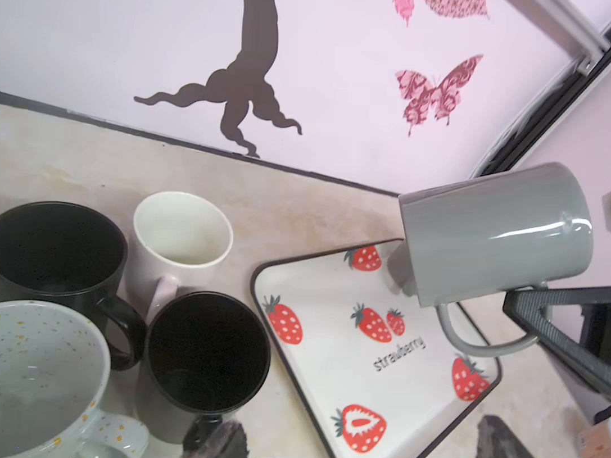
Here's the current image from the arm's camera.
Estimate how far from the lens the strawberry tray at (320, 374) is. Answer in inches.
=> The camera is separated from the strawberry tray at (320, 374) by 16.7 in.
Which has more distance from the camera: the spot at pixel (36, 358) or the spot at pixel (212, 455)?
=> Between the spot at pixel (212, 455) and the spot at pixel (36, 358), the object deeper in the scene is the spot at pixel (36, 358).
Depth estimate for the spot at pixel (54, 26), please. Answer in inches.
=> In this image, the depth of the spot at pixel (54, 26) is roughly 19.1 in.
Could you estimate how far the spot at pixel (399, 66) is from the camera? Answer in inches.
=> The spot at pixel (399, 66) appears at a camera distance of 25.0 in.
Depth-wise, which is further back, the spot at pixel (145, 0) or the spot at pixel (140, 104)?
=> In this photo, of the spot at pixel (145, 0) and the spot at pixel (140, 104), the more distant one is the spot at pixel (140, 104).
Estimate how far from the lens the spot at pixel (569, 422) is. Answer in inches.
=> The spot at pixel (569, 422) lies at roughly 22.1 in from the camera.
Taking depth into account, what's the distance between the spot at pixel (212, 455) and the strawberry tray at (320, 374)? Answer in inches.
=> The spot at pixel (212, 455) and the strawberry tray at (320, 374) sit about 13.9 in from each other.
